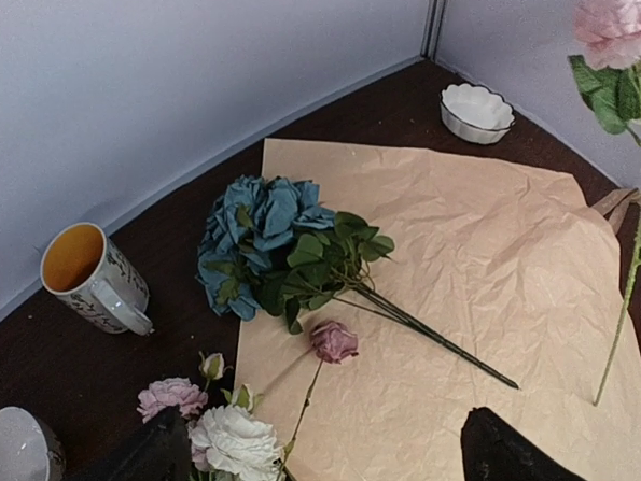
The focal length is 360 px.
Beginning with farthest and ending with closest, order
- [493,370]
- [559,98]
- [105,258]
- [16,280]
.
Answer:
[559,98]
[16,280]
[493,370]
[105,258]

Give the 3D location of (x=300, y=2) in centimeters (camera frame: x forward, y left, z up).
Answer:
(47.5, 3.2, 36.6)

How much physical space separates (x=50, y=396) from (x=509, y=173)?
735mm

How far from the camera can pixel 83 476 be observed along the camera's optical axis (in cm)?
5.2

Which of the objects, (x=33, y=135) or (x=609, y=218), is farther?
(x=609, y=218)

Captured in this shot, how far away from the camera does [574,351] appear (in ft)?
1.189

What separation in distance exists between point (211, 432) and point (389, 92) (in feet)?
2.071

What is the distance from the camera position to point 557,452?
0.299m

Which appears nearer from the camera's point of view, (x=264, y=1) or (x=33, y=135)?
(x=33, y=135)

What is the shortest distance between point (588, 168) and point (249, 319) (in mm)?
641

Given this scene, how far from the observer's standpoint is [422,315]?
1.316 feet

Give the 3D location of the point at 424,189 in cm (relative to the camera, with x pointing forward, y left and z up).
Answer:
(50.3, -15.0, 7.3)

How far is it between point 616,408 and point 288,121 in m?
0.671

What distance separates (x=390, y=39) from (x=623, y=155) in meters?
0.533

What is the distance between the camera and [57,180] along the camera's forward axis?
0.394m

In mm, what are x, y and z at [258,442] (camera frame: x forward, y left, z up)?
(227, 45, -143)

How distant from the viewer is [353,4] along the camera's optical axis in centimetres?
54.3

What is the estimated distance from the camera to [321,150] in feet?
1.685

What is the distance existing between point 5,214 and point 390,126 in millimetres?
606

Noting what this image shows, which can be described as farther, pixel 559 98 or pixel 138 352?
pixel 559 98

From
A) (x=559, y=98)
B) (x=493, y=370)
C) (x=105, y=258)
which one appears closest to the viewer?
(x=105, y=258)

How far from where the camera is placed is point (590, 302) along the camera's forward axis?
39.4 cm

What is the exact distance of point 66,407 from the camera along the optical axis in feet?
1.103
